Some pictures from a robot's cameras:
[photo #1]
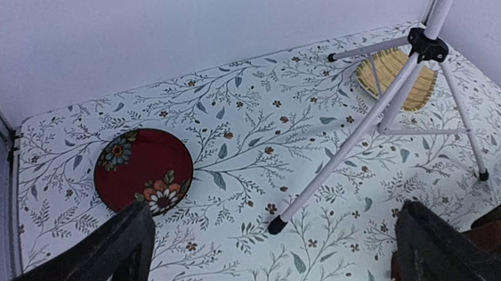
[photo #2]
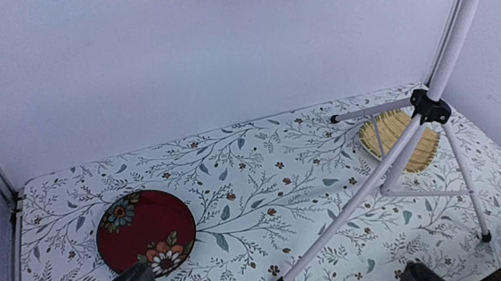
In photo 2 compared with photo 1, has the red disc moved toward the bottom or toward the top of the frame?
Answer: toward the bottom
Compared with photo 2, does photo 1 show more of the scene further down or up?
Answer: down
